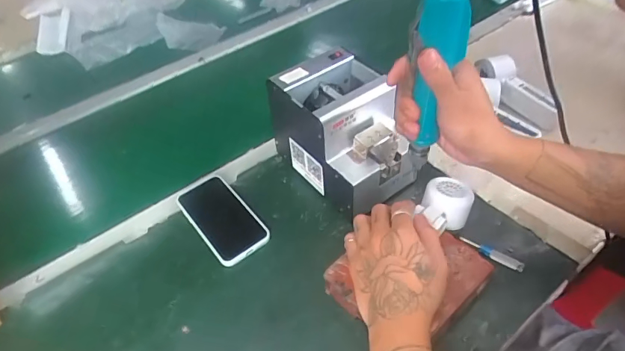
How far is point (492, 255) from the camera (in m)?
0.52
